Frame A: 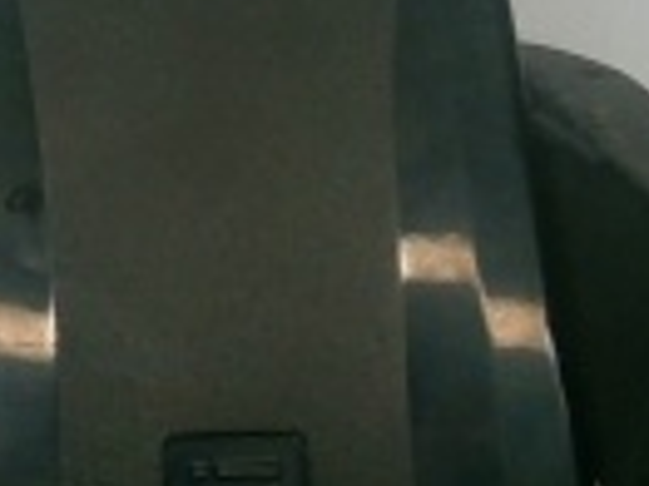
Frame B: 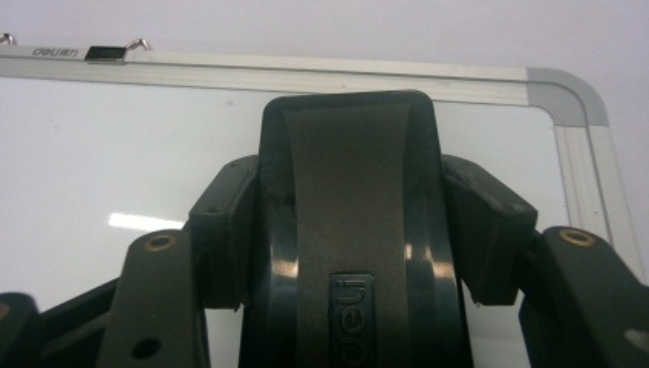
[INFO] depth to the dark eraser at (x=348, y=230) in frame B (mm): 79
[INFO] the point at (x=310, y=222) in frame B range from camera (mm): 80
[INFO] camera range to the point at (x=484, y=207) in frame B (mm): 72
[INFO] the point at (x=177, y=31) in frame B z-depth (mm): 168
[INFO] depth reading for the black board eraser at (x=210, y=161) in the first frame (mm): 80
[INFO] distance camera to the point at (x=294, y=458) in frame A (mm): 74
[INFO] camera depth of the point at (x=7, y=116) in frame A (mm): 80
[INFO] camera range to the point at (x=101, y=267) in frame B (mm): 116
